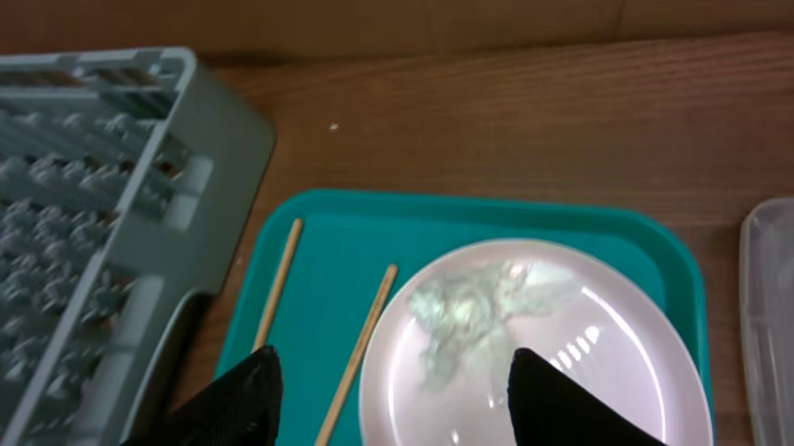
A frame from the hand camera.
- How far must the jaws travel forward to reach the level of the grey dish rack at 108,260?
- The approach depth from the fingertips to the grey dish rack at 108,260 is about 0.146 metres.
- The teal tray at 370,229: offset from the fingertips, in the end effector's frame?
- In the end effector's own frame, reaching the teal tray at 370,229 takes a move of 0.019 metres left, 0.065 metres down and 0.211 metres forward.
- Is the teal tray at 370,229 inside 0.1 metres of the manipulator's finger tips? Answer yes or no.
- no
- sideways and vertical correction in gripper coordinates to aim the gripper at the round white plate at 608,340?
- To line the gripper up with the round white plate at 608,340 in its own frame, it should move 0.126 metres right and 0.090 metres down.
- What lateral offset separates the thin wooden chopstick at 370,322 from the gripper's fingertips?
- The horizontal offset in the image from the tool tip to the thin wooden chopstick at 370,322 is 0.017 metres left.
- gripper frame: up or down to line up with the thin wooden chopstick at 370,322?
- In the gripper frame, the vertical direction toward the thin wooden chopstick at 370,322 is down.
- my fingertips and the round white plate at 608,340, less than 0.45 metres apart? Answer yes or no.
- yes
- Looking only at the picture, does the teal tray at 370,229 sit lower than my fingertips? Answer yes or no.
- No.
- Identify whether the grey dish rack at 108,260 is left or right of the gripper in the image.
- From the hand's current position, the grey dish rack at 108,260 is to the left.
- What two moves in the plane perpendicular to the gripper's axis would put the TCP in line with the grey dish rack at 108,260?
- To line the gripper up with the grey dish rack at 108,260 in its own frame, it should move 0.181 metres left and 0.057 metres down.
